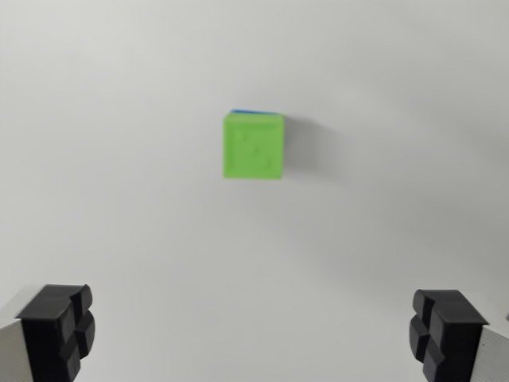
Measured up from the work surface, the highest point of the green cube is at 107 mm.
